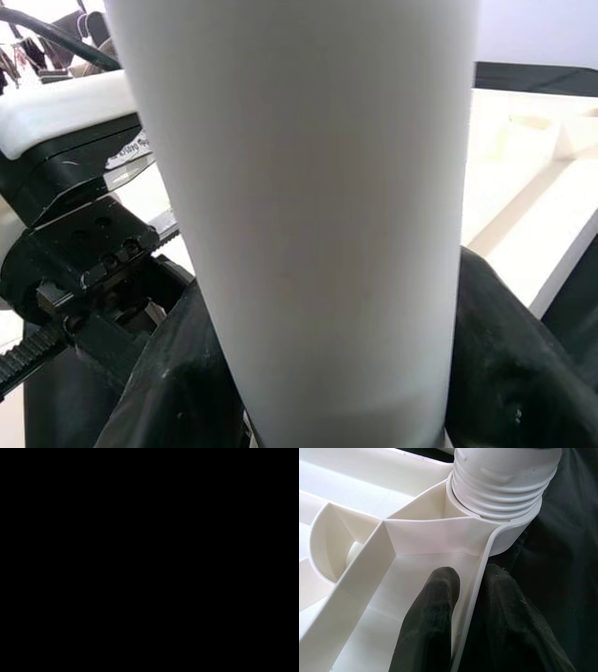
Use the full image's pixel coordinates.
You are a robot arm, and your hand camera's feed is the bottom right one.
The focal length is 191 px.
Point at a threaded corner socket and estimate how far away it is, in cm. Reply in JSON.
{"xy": [504, 490], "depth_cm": 8.4}
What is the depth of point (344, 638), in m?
0.109
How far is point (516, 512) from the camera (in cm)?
9.8
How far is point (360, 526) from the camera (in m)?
0.130
